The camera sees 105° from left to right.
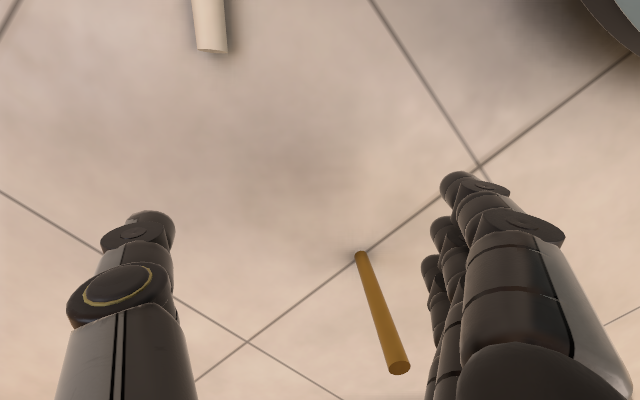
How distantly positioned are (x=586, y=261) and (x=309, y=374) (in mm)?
407

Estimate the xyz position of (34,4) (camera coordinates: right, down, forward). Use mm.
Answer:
(-212, -145, 184)

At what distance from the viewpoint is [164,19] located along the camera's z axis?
0.193 meters

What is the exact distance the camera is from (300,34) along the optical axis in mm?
202

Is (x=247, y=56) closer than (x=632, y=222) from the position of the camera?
Yes

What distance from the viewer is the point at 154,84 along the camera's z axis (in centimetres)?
21.0

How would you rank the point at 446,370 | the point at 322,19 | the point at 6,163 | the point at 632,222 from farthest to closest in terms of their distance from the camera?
the point at 632,222, the point at 6,163, the point at 322,19, the point at 446,370

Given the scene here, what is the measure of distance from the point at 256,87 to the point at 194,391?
0.693 feet

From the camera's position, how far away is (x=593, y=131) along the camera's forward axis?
0.820 feet

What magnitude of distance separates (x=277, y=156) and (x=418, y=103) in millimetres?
140

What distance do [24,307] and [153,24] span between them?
359 mm

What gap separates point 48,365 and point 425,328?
51.8 cm

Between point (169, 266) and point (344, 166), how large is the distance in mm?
176

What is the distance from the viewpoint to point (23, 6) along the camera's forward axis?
18.5 centimetres

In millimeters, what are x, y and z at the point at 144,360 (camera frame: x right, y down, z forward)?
(-46, 42, 65)

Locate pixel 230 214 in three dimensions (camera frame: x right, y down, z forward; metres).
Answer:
(-0.094, 0.015, 0.262)

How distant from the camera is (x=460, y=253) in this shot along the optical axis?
12.3 centimetres

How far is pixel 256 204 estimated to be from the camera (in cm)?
26.0

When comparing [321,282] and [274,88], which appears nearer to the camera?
[274,88]

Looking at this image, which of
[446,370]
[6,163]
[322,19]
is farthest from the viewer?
[6,163]

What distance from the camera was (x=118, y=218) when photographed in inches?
10.10

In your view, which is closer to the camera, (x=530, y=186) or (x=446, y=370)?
(x=446, y=370)

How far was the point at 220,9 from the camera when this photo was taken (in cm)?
18.0
